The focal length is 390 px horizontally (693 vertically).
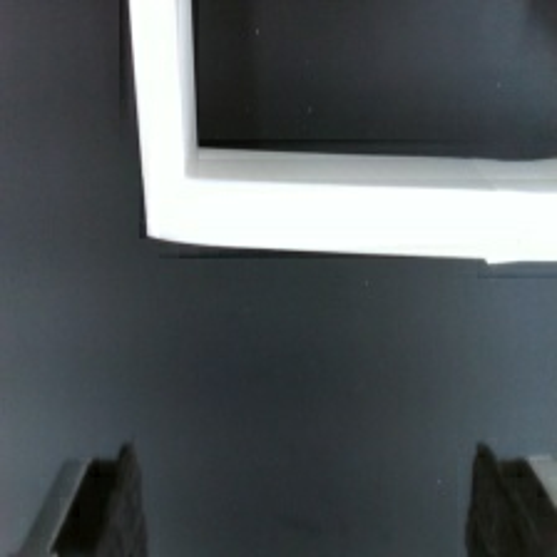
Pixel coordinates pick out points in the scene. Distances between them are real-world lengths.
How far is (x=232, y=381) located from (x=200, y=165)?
0.089 metres

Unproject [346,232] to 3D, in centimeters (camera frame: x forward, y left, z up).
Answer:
(19.6, -3.2, 1.2)

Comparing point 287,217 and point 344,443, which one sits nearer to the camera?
point 287,217

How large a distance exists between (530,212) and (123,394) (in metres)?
0.244

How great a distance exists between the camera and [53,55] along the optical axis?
207 mm

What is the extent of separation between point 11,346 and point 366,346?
0.741 feet

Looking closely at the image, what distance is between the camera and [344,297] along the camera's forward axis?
23.9cm

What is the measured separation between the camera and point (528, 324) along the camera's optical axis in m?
0.240

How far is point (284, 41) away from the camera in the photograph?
20.3 centimetres

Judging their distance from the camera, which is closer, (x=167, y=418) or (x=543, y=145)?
(x=543, y=145)

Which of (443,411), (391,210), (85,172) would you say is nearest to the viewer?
(391,210)

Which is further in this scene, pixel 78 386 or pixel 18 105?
pixel 78 386

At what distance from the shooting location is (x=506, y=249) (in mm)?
197

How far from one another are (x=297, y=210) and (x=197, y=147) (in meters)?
0.061

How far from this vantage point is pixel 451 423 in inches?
10.20

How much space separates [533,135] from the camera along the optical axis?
0.695 feet

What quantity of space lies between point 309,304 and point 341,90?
74 millimetres

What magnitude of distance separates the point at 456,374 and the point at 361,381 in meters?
0.059

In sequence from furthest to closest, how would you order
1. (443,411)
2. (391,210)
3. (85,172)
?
1. (443,411)
2. (85,172)
3. (391,210)

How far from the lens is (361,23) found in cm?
20.0

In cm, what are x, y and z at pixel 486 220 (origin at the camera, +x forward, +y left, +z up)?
(19.4, -10.0, 1.5)

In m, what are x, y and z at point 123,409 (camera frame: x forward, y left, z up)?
(0.262, 0.106, -0.051)

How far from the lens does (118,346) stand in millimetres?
250
